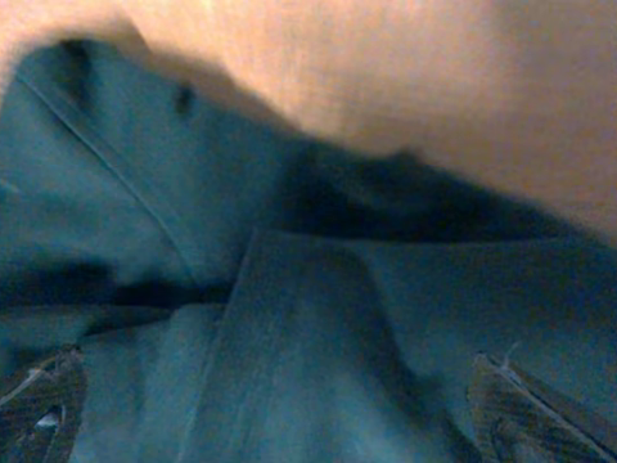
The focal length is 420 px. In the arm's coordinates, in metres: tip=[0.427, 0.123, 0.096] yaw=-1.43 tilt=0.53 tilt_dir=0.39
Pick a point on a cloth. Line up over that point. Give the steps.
Cloth: pixel (386, 291)
Where the gripper would land: (309, 321)
Gap right in the picture ≈ 0.032 m
Gap up in the picture ≈ 0.018 m
Picture right, in the arm's axes = (cos(yaw), sin(yaw)) = (cos(-1.43), sin(-1.43)) = (0.140, -0.990)
Picture up, in the arm's axes = (-sin(yaw), cos(yaw)) = (0.990, 0.140)
Move = gap right × picture right + gap up × picture up = 0.032 × (0.140, -0.990) + 0.018 × (0.990, 0.140) = (0.022, -0.029) m
New position = tip + move = (0.427, 0.123) + (0.022, -0.029) = (0.449, 0.094) m
Distance to move = √(0.022² + (-0.029)²) = 0.036 m
Lined up before the move (within 0.02 m)? 0.036 ≥ 0.02, so no
